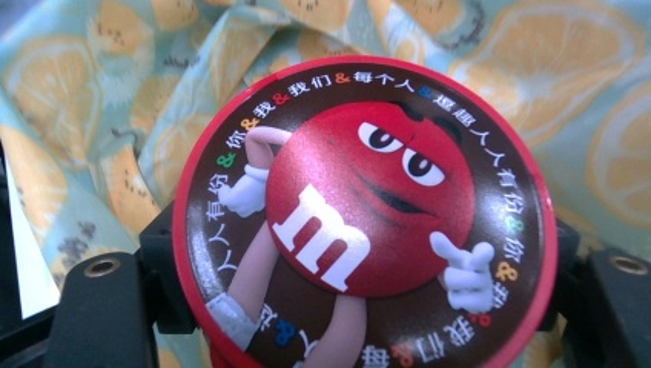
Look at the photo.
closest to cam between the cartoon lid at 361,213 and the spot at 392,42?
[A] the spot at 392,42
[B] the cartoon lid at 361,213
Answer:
[B] the cartoon lid at 361,213
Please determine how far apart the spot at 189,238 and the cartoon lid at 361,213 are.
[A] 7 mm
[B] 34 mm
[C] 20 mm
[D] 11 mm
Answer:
[B] 34 mm
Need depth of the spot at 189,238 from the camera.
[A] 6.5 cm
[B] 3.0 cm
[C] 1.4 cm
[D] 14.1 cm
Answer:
[A] 6.5 cm
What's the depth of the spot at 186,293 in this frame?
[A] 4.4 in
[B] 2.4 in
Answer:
[B] 2.4 in
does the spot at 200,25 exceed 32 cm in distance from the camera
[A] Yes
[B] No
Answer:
[B] No
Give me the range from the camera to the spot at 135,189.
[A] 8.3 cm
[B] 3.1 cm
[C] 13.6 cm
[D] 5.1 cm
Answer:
[C] 13.6 cm
